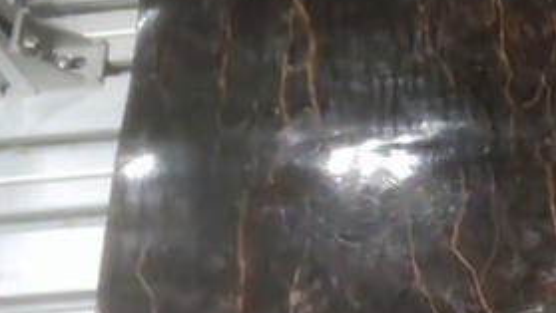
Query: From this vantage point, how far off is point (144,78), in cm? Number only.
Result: 49.7
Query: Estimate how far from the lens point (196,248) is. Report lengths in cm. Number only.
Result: 43.3
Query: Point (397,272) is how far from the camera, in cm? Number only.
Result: 40.2
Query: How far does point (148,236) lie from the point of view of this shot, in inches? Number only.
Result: 17.5
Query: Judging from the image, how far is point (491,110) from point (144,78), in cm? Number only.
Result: 18.6
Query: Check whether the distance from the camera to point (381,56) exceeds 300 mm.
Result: Yes
